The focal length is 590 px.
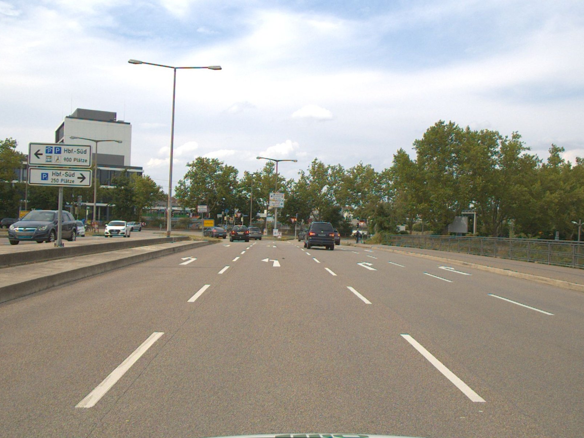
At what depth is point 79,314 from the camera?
9117mm

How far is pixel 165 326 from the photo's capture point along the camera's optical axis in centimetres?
821

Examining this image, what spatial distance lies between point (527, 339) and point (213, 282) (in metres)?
7.85

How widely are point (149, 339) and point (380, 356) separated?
2870 millimetres

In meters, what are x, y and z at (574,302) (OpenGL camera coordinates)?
(6.20, -1.74, -12.96)

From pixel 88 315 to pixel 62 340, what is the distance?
1847mm

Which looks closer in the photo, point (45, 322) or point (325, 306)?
point (45, 322)

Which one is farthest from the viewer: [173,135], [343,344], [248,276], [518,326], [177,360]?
[173,135]

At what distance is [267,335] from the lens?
25.4ft

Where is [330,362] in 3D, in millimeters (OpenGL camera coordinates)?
(418, -1496, -6439)

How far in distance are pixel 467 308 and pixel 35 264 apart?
9929 mm

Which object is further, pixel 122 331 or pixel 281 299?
pixel 281 299

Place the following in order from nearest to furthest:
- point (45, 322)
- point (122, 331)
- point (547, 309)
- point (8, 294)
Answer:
point (122, 331) < point (45, 322) < point (8, 294) < point (547, 309)

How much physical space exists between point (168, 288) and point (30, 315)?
160 inches

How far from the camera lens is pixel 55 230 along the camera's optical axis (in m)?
25.2

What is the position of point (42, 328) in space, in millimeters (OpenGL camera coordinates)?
(-3377, -1409, -7974)

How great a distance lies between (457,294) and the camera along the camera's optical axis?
13.5m

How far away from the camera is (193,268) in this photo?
714 inches

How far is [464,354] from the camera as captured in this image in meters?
7.01

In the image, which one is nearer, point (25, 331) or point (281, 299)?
point (25, 331)

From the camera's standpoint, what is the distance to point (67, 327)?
8.05 meters

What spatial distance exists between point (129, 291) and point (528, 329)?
7.58 metres

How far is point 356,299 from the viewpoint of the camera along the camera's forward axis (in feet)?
37.4
